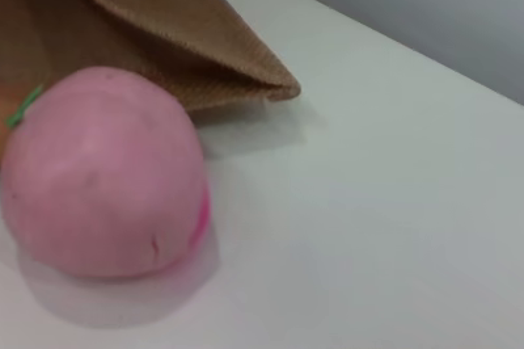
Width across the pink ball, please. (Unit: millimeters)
Approximately 59 mm.
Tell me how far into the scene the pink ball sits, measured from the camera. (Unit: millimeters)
Depth: 213 mm.
